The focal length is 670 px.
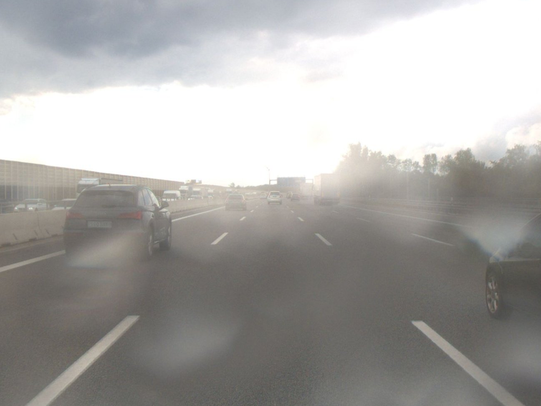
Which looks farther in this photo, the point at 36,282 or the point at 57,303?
the point at 36,282

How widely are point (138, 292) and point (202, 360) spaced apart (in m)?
4.41

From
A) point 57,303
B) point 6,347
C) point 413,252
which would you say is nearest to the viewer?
point 6,347

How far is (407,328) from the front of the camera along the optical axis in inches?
302

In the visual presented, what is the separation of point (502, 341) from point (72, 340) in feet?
14.7

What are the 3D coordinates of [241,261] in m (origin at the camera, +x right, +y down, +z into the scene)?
(-0.65, 1.24, 14.99)

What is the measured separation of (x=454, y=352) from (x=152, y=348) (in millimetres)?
2949

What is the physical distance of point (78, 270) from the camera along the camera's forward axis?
13.1m

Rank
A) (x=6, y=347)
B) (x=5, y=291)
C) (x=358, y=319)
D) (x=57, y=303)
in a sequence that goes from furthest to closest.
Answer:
(x=5, y=291) → (x=57, y=303) → (x=358, y=319) → (x=6, y=347)

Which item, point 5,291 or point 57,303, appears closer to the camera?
point 57,303

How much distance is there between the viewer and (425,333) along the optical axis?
290 inches

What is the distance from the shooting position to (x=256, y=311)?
8.73m

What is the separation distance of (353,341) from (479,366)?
1457 millimetres

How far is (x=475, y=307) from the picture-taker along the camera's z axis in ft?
29.7

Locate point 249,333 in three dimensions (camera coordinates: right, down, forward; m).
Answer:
(-0.23, 1.35, 7.31)

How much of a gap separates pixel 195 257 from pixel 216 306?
7114 millimetres

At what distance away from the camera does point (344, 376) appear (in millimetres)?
5649

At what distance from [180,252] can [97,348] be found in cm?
1069

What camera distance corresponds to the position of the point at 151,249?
629 inches

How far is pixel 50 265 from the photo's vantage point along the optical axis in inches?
524

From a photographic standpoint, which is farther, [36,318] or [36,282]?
[36,282]

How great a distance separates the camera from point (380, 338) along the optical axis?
719 cm

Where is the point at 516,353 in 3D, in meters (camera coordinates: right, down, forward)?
(2.40, 1.40, 6.55)
